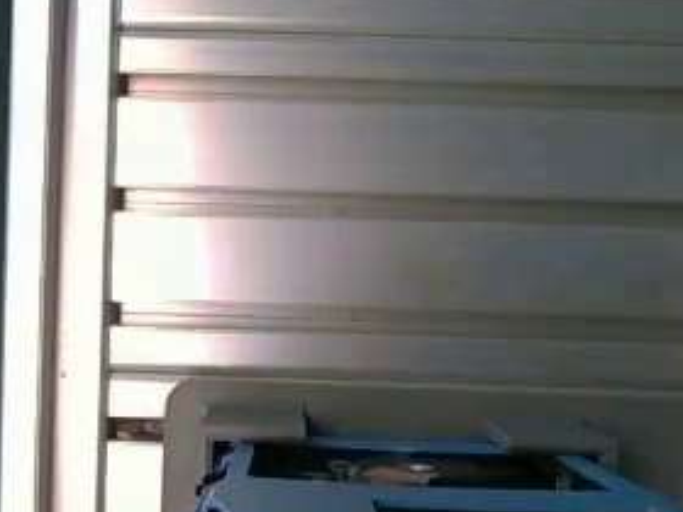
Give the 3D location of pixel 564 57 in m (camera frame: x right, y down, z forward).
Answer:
(0.077, -0.069, 0.341)

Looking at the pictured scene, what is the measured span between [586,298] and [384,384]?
0.249 feet

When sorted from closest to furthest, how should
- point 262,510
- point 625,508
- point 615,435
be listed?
point 262,510
point 625,508
point 615,435

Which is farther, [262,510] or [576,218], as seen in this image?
[576,218]

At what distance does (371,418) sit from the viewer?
1.080 ft

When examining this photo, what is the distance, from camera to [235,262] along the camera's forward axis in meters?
0.333

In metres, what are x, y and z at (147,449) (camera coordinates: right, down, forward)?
(-0.067, 0.067, 0.329)

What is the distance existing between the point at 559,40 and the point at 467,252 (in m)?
0.080

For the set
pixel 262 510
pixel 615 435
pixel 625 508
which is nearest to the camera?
pixel 262 510

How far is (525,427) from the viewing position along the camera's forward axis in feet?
1.044

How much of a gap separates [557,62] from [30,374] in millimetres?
212

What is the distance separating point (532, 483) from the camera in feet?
0.890

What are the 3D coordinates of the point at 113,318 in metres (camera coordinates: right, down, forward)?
(-0.080, 0.022, 0.333)

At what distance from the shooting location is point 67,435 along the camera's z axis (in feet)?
1.083

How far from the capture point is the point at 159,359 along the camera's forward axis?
1.087 feet

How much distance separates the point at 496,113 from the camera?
339 mm

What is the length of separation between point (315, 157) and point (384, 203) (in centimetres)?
2.9

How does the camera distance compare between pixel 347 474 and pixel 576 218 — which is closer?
pixel 347 474

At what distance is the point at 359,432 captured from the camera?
0.327 meters

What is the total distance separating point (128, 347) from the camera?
33.1 centimetres

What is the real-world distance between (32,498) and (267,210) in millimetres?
129

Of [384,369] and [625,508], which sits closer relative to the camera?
[625,508]

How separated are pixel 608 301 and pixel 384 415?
0.087 m
